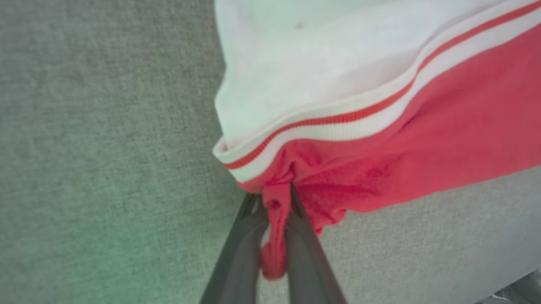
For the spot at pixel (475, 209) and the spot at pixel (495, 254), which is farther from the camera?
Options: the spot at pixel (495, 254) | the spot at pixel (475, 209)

the spot at pixel (495, 254)

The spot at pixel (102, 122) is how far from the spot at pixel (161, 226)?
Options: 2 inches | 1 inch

2 inches

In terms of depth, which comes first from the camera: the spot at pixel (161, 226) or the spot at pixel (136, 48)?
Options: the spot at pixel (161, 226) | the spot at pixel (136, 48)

the spot at pixel (136, 48)

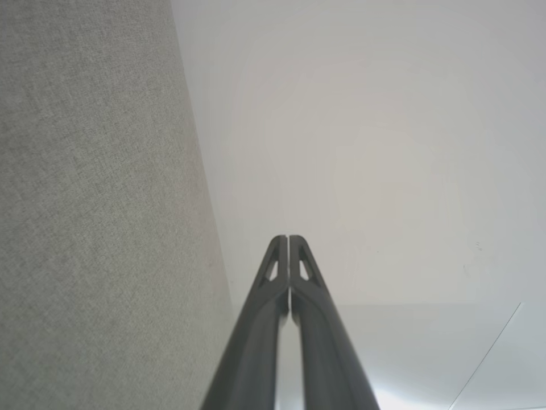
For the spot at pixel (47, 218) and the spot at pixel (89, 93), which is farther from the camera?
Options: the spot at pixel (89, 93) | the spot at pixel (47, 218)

the spot at pixel (89, 93)

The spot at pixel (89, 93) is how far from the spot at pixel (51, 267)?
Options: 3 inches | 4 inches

4 inches

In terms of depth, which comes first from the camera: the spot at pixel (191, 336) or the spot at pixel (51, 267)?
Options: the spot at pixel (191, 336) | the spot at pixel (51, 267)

the spot at pixel (51, 267)

